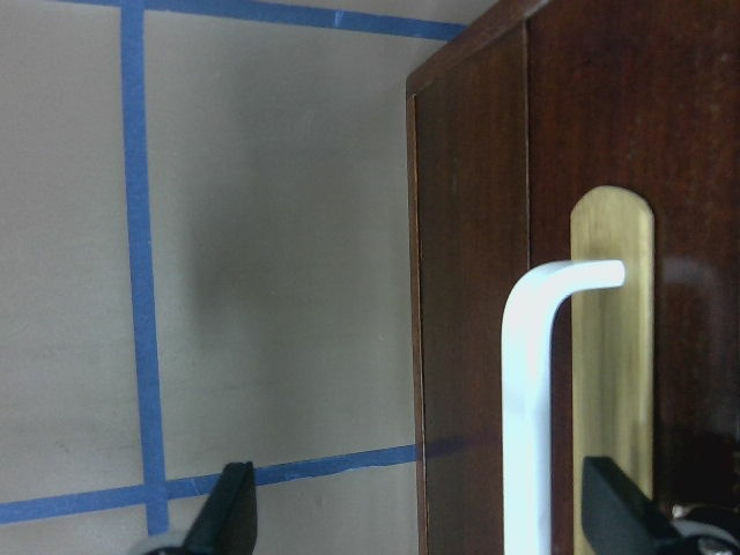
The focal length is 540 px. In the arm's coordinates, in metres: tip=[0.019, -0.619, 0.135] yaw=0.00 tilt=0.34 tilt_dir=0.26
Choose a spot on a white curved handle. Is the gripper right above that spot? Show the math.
White curved handle: at (526, 406)
Where the gripper would land: (315, 379)
Offset right in the picture ≈ 0.023 m
Offset up in the picture ≈ 0.024 m (measured in the arm's xy plane; from this camera angle, the point appears below the landing spot)
Picture right, in the arm's axes = (cos(yaw), sin(yaw)) = (cos(0.00), sin(0.00)) = (1.000, 0.000)
Picture up, in the arm's axes = (-sin(yaw), cos(yaw)) = (0.000, 1.000)
Move = offset right × picture right + offset up × picture up = 0.023 × (1.000, 0.000) + 0.024 × (0.000, 1.000) = (0.023, 0.024) m
Goal = tip + move = (0.019, -0.619) + (0.023, 0.024) = (0.042, -0.595) m
Length of the move = √(0.023² + 0.024²) = 0.033 m
Lined up (within 0.02 m)? 0.033 ≥ 0.02, so no
